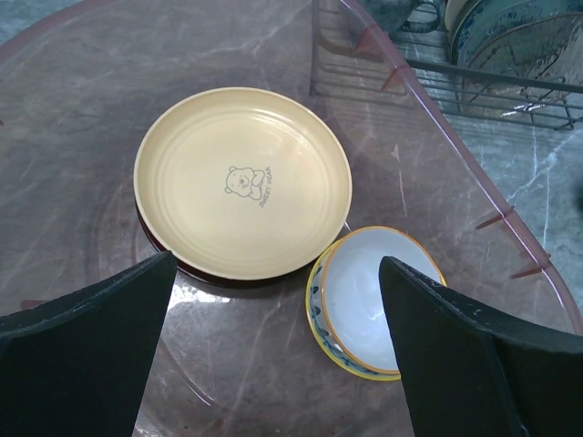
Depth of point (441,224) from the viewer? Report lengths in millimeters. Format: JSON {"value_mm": 421}
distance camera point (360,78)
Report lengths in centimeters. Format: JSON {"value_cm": 33.1}
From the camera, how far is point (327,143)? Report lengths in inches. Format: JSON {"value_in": 14.4}
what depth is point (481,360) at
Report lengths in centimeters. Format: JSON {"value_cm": 7.0}
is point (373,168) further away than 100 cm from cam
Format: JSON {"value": false}
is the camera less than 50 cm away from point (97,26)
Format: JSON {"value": true}
